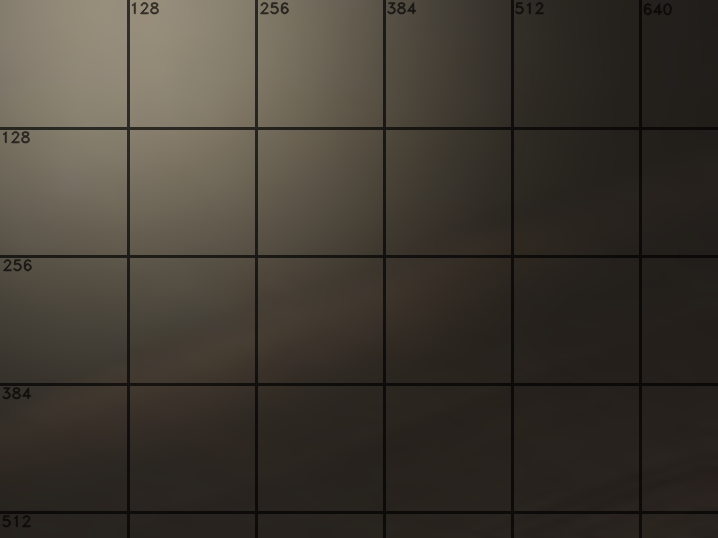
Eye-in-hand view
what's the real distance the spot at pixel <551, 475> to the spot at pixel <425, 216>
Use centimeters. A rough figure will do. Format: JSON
{"answer_cm": 24}
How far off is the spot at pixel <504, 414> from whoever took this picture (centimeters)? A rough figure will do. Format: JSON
{"answer_cm": 50}
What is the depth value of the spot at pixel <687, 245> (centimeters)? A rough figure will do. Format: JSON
{"answer_cm": 60}
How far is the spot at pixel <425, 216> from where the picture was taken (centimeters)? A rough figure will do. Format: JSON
{"answer_cm": 66}
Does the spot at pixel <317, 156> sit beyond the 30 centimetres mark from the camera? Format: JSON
{"answer": true}
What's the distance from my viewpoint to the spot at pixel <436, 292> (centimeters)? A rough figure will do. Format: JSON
{"answer_cm": 61}
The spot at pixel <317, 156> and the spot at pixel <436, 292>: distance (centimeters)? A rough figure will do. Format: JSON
{"answer_cm": 9}
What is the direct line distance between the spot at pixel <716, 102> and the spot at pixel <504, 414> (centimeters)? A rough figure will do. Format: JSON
{"answer_cm": 28}
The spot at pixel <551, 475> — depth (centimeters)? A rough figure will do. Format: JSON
{"answer_cm": 45}
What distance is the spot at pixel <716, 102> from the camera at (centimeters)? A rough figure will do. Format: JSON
{"answer_cm": 70}
